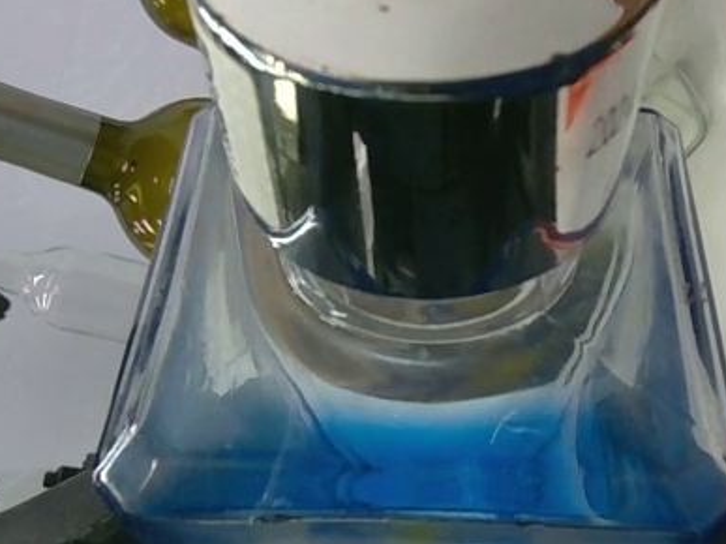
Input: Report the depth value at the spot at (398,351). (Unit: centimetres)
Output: 7.3
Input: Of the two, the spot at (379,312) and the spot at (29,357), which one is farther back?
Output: spot at (29,357)
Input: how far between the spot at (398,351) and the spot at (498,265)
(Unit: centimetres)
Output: 1.4
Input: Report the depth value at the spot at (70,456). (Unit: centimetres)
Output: 95.4
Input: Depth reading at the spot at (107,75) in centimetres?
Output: 89.5
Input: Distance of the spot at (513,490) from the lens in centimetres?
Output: 6.7
